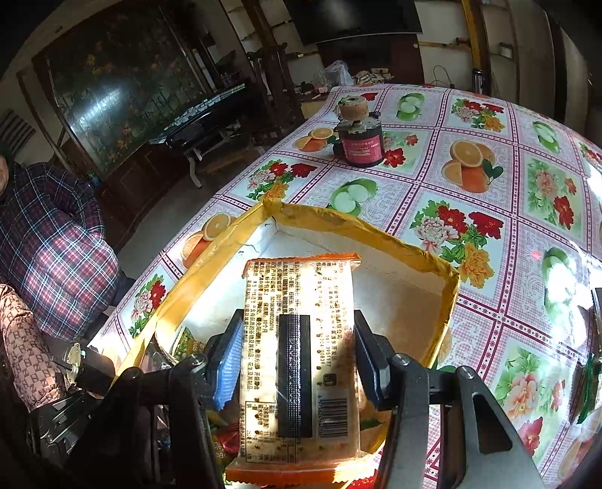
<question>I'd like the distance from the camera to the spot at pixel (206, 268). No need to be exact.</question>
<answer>~20 centimeters</answer>
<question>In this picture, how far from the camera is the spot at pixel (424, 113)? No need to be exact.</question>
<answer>~28 centimeters</answer>
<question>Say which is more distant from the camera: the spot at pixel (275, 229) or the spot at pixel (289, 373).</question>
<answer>the spot at pixel (275, 229)</answer>
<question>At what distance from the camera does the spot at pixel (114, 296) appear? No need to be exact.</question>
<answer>~67 centimeters</answer>
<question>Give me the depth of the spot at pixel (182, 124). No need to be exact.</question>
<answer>~128 centimeters</answer>
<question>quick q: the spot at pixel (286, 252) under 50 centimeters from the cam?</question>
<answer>yes</answer>
